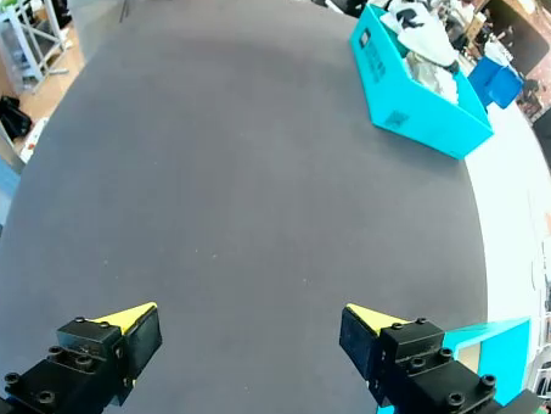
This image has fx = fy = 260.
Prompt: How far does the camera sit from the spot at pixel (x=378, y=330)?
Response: The depth is 81 mm.

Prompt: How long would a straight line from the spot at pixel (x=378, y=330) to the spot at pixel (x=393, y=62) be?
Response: Around 509 mm.

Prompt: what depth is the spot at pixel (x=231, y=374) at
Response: That's 270 mm.

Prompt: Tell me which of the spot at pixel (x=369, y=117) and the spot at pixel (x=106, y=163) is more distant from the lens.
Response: I'd go with the spot at pixel (x=369, y=117).

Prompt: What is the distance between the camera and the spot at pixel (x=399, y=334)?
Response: Maybe 70 mm.

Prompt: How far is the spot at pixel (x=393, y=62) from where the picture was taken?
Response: Approximately 412 mm.

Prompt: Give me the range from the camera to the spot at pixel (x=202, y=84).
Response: 428 mm.

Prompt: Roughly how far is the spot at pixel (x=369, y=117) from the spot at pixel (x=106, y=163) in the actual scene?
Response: ~505 mm

